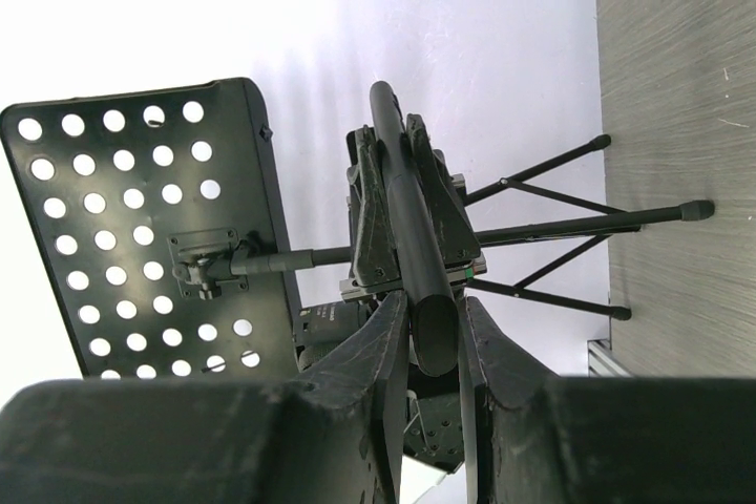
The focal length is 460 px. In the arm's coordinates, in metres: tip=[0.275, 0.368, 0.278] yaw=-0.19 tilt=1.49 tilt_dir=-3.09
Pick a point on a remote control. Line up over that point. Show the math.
Remote control: pixel (408, 226)
Where the gripper would land: right of the image
Offset right in the image ≈ -0.025 m
Offset up in the image ≈ 0.009 m
Image right, in the arm's axes = (cos(yaw), sin(yaw)) = (cos(-0.19), sin(-0.19)) = (0.982, -0.189)
Image up, in the arm's axes = (-sin(yaw), cos(yaw)) = (0.189, 0.982)
Move = offset right · image right + offset up · image up = -0.025 · (0.982, -0.189) + 0.009 · (0.189, 0.982) = (-0.023, 0.014) m
New position = tip + move = (0.275, 0.368) + (-0.023, 0.014) = (0.252, 0.382) m
Distance to move = √((-0.023)² + 0.014²) = 0.027 m
Lined up before the move (within 0.02 m)? 0.027 ≥ 0.02, so no
